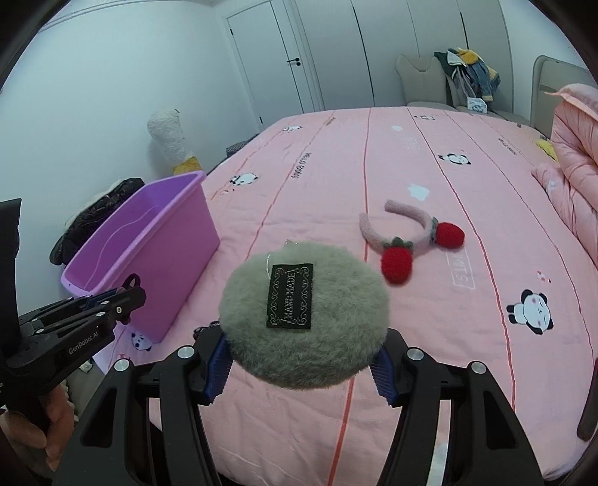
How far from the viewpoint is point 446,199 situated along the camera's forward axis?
47.9 centimetres

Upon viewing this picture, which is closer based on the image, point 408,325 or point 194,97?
point 408,325

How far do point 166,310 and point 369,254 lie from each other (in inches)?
15.89

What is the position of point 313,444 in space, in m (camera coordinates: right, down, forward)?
(0.016, 0.236, 0.214)

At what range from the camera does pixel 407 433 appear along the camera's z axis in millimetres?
45

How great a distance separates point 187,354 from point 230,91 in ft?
10.621

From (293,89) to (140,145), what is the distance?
198.5 centimetres

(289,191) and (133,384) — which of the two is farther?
(289,191)

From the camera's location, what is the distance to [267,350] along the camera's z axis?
3.56 inches

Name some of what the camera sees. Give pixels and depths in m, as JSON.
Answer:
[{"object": "grey-green fluffy pompom", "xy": [303, 312], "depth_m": 0.092}]

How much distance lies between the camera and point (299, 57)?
2.018 metres

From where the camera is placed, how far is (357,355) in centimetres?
8.6

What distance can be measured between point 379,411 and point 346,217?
400 mm

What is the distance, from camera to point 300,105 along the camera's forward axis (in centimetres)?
254.5

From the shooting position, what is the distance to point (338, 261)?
0.346ft

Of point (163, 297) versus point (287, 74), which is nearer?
point (163, 297)

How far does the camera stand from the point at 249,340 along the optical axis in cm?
9.3

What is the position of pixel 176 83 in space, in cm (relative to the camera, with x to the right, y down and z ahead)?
(-125.6, -174.7, 158.2)
